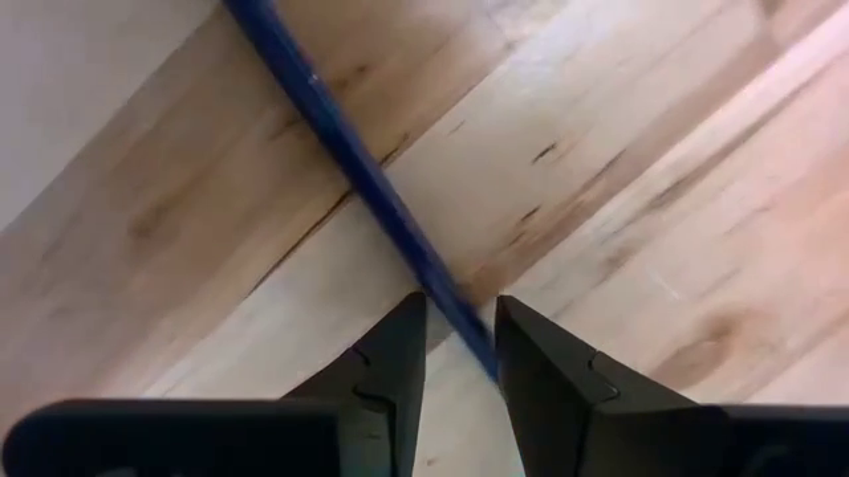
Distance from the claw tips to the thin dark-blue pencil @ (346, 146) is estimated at 52mm.
